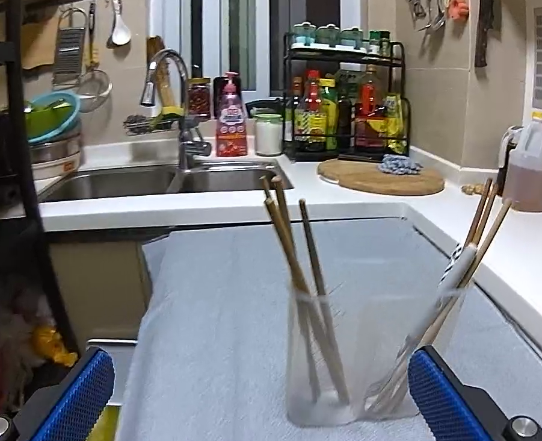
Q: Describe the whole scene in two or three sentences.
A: A kitchen is seen from behind a gripper with two blue-and-black fingers at the lower edge of the view. A clear container holding chopsticks stands on a grey surface in front. Behind it are a white counter with a metal sink, a black rack of bottles and jars, and utensils hanging on the wall.
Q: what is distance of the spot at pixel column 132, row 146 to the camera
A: The camera is 122.1 centimeters from the spot at pixel column 132, row 146.
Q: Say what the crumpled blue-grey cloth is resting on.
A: The cloth is on a round wooden board.
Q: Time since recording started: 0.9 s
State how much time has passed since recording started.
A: 0.9 s
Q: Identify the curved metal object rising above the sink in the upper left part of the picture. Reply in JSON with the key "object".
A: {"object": "faucet"}
